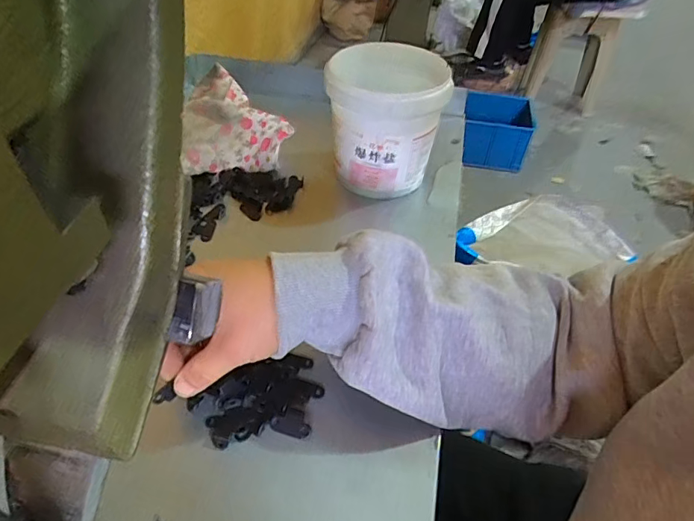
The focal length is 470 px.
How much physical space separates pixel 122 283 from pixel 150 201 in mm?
25

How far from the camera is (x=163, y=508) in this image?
0.28 meters

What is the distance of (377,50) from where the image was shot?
49.0 centimetres

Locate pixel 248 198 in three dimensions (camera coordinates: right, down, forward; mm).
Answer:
(-103, -66, 491)

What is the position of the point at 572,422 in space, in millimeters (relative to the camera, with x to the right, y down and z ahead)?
(159, 114, 328)

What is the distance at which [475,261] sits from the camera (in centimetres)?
72.4

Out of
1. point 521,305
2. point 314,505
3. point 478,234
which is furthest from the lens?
point 478,234

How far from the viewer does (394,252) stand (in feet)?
1.00

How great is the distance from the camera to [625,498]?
265 millimetres

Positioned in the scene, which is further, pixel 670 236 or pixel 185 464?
pixel 670 236

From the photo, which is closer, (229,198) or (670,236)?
(229,198)

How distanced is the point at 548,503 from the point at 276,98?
58.1 cm

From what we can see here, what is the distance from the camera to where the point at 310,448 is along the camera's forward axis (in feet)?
1.02

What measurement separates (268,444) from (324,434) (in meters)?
0.04

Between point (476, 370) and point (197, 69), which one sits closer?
point (476, 370)

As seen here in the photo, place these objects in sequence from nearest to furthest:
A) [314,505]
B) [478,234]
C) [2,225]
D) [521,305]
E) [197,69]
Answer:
[2,225]
[314,505]
[521,305]
[197,69]
[478,234]

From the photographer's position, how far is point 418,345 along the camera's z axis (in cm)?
29.8

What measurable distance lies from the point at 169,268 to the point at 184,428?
0.701 ft

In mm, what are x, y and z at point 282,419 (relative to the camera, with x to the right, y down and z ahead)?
(-45, 109, 322)

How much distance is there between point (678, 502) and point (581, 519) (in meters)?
0.07

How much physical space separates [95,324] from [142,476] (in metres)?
0.20

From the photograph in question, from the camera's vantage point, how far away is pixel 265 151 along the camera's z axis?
1.679 ft

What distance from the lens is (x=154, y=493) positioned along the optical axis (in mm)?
290
